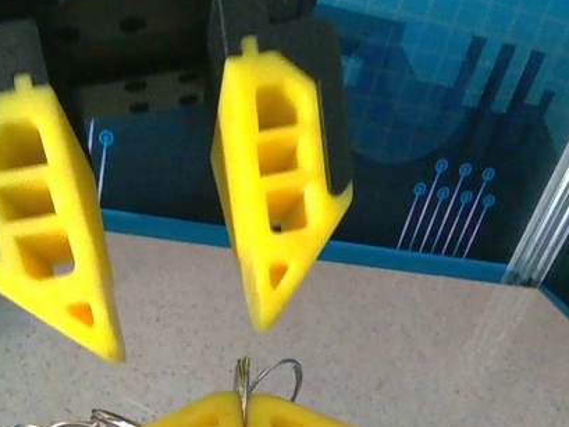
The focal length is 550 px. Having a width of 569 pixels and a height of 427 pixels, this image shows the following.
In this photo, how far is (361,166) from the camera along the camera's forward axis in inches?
29.25

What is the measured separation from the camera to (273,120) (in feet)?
0.433

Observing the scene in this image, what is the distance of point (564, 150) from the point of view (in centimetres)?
78.6

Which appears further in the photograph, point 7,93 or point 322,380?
point 322,380

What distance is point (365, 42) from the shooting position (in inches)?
26.42

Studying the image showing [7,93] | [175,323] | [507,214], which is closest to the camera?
[7,93]

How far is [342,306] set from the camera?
617 millimetres

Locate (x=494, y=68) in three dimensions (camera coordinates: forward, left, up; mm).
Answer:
(716, -266, 184)

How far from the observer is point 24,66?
110mm

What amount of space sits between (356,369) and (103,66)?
0.437 metres

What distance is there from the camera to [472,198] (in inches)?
31.31

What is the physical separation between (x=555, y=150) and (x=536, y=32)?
0.171 m

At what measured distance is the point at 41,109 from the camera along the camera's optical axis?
0.109 metres

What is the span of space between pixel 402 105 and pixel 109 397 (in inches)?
19.90

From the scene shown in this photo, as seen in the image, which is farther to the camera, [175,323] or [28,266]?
[175,323]

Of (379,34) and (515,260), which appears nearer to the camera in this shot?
(379,34)

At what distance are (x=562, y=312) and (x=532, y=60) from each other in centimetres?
34.1

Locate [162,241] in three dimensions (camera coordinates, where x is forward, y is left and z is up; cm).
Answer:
(64.2, 14.7, -3.3)

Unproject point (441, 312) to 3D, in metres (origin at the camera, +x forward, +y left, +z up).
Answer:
(0.663, -0.186, -0.118)

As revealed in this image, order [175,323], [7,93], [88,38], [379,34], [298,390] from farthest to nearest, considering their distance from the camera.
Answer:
[379,34] > [175,323] > [298,390] > [88,38] > [7,93]

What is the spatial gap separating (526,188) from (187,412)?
0.808m

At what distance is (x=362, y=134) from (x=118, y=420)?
481mm

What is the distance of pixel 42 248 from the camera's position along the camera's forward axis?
11.7 cm
